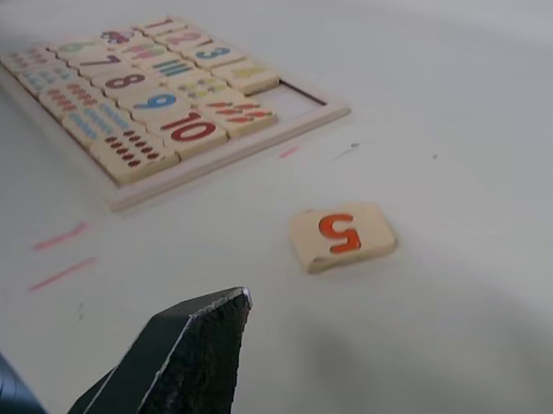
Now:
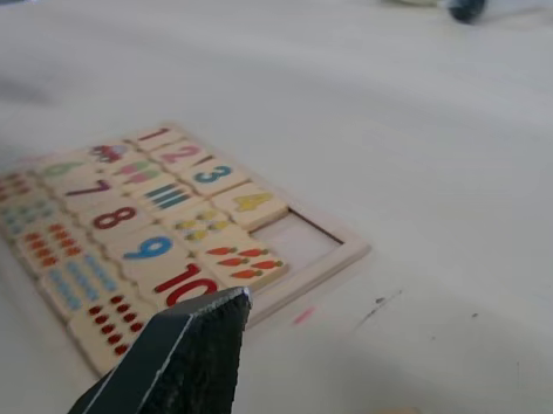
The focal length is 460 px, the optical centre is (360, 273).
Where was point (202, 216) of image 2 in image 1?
[202, 82]
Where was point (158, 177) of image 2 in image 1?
[163, 54]
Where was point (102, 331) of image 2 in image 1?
[117, 152]
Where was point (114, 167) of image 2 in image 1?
[123, 47]
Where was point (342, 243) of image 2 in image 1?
[325, 104]
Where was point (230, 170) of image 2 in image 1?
[228, 50]
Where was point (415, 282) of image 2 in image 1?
[385, 131]
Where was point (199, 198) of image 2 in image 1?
[200, 69]
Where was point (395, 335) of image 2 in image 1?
[364, 163]
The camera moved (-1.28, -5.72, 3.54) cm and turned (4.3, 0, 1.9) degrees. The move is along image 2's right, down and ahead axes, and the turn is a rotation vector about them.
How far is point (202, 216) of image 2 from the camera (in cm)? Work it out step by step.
Same point in image 1: (202, 82)
Lens distortion: small
Without the rotation = (202, 82) rotated by (-4.3, 0, -1.9) degrees = (201, 126)
Shift in y = 126 - 216 = -90 px
Pixels from centre = 126 - 273 = -147 px
Depth = (focal length * move down - pixels from centre * move ahead) / shift = (460 * (-5.72) - (-147) * 3.54) / (-90) = (-2631.2 - (-520.38)) / (-90) = -2110.82 / (-90) = 23.5 cm
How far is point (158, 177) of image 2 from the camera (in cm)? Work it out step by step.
Same point in image 1: (163, 54)
Lens distortion: small
Without the rotation = (163, 54) rotated by (-4.3, 0, -1.9) degrees = (163, 101)
Shift in y = 101 - 177 = -76 px
Pixels from centre = 101 - 273 = -172 px
Depth = (focal length * move down - pixels from centre * move ahead) / shift = (460 * (-5.72) - (-172) * 3.54) / (-76) = (-2631.2 - (-608.88)) / (-76) = -2022.32 / (-76) = 26.6 cm
